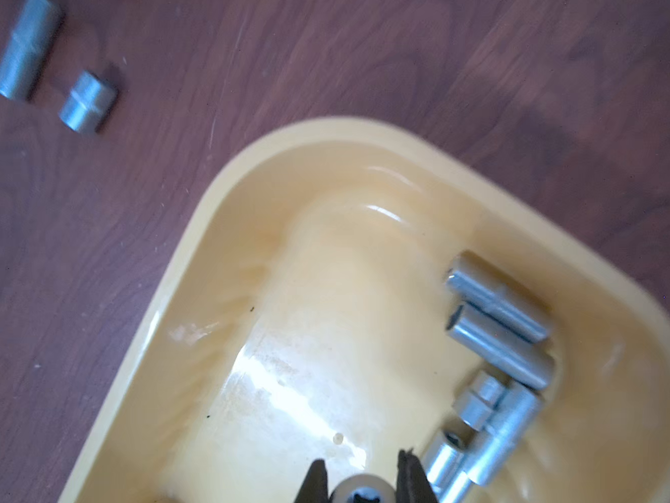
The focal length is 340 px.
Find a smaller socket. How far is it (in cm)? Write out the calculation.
Location: (90, 102)
Edge pixels: (72, 129), (102, 81)
Span in pixels = sqrt((102 - 72)**2 + (129 - 81)**2) = 57 px
Real span ~ 2.5 cm
Depth = focal length * real span / span in pixels = 340 * 2.5 / 57 = 14.9 cm
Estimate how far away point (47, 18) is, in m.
0.149
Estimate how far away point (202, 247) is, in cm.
10.7
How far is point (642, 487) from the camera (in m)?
0.104
